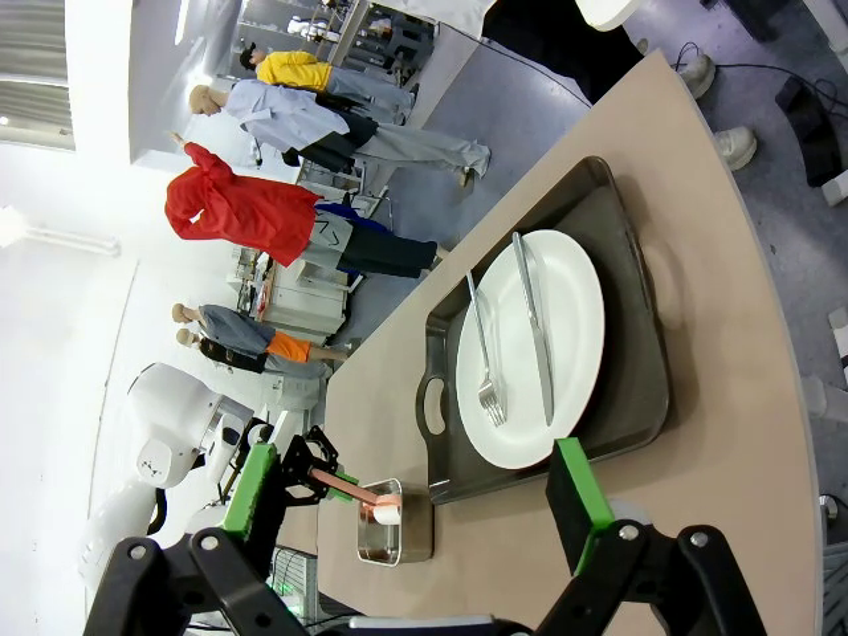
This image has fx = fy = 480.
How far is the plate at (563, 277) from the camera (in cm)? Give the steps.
True size ≈ 25.3 cm
Opposite edges: (504, 466), (556, 232)
Size in pixels = √((556 - 504)² + (466 - 232)²) = 240 px
Depth = focal length · true size / size in pixels = 480 · 25.3 / 240 = 50.6 cm
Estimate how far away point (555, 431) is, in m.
0.432
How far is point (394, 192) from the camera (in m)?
4.238
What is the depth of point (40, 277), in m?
4.066
